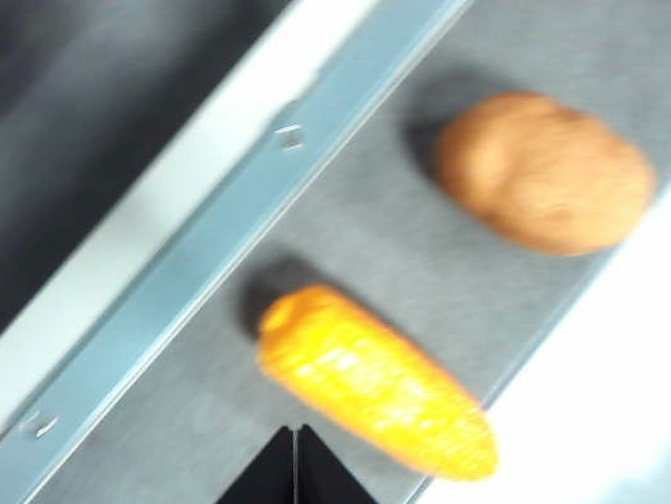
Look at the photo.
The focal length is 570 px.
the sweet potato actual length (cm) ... 8.2
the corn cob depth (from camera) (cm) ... 22.6
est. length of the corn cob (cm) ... 12.1
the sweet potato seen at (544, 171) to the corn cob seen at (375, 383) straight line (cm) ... 10.3
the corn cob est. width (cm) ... 4.4
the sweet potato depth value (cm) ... 21.7
